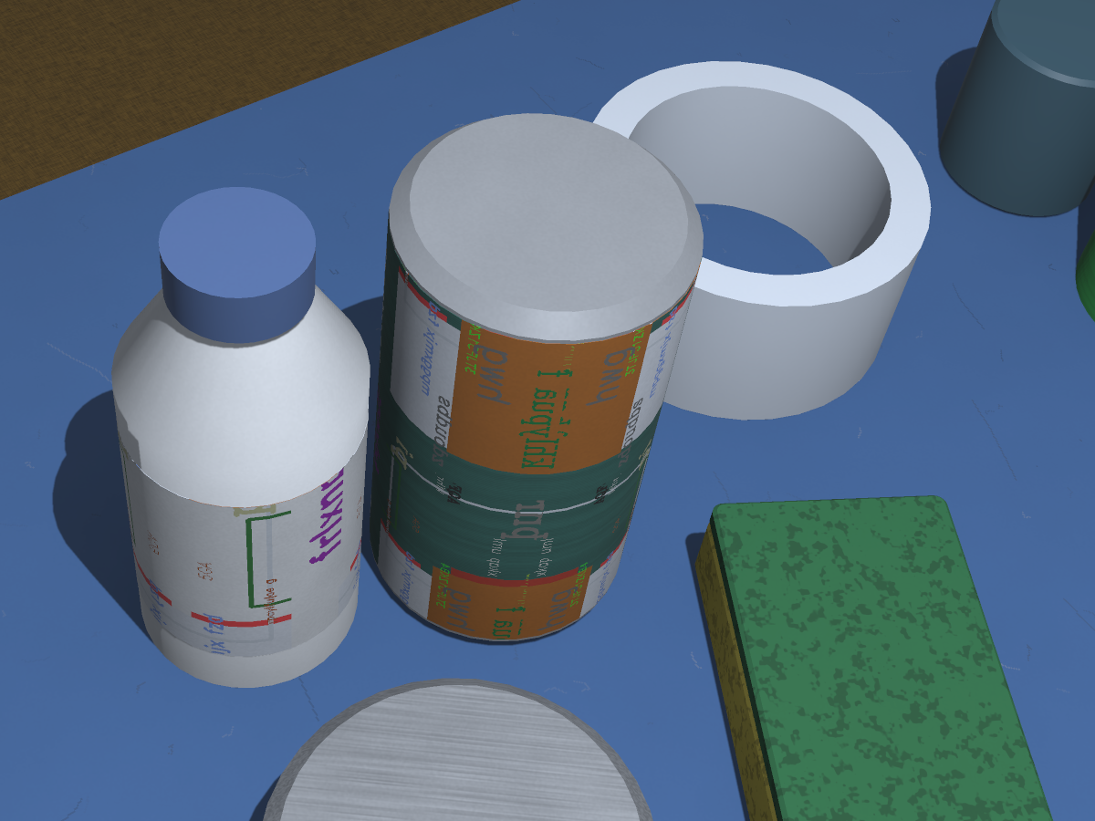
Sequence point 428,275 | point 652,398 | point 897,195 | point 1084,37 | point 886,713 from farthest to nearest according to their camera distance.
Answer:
point 1084,37 > point 897,195 > point 886,713 > point 652,398 > point 428,275

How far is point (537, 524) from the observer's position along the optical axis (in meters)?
0.381

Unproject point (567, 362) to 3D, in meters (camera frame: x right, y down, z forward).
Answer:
(0.004, -0.010, 0.337)

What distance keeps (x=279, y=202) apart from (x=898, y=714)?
18.5cm

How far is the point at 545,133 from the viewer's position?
36.3 centimetres

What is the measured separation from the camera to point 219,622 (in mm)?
385

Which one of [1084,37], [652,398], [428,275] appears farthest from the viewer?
[1084,37]

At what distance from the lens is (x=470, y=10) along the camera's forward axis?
1887 mm

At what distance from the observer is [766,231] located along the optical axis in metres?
0.529

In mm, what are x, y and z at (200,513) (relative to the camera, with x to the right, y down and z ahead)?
(-72, 21, 352)

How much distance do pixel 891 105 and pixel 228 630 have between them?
1.012 ft

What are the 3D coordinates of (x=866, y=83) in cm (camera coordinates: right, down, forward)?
(11.0, -11.2, 58.0)

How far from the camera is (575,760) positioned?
0.367 meters

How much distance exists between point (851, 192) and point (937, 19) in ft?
0.461

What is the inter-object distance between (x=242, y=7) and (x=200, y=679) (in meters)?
1.542

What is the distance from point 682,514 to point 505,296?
0.141 meters

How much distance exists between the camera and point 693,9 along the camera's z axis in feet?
1.952

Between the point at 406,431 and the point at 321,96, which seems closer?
the point at 406,431

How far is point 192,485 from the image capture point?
34.5cm

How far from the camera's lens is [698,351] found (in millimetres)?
460

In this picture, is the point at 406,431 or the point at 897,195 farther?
the point at 897,195

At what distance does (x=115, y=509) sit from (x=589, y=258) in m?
0.163

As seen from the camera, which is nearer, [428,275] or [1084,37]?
[428,275]
